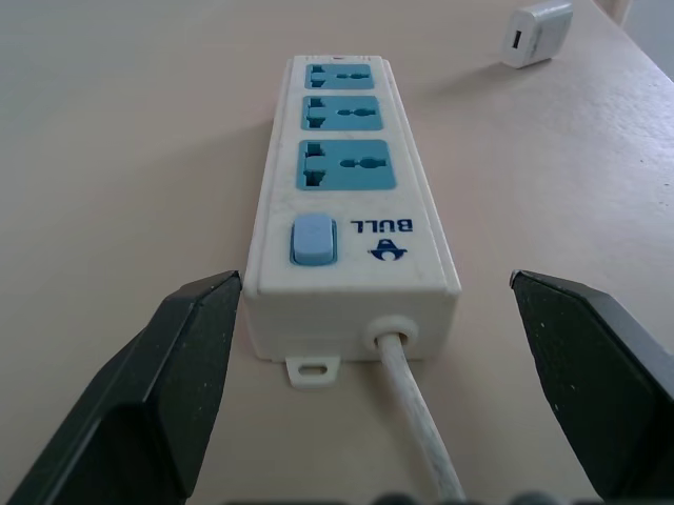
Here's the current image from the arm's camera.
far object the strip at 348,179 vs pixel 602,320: strip at 348,179
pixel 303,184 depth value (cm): 12.9
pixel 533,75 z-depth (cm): 27.8
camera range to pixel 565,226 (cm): 16.5
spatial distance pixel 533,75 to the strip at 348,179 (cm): 21.8
